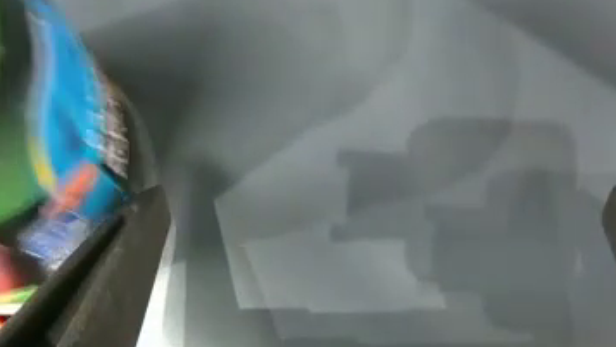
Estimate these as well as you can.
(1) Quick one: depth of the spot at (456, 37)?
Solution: 173 millimeters
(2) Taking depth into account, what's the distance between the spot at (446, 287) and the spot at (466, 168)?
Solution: 35 millimeters
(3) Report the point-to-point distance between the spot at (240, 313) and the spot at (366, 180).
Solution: 49 millimeters
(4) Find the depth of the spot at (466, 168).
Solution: 161 millimeters
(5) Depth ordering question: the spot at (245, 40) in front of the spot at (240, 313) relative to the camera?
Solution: no
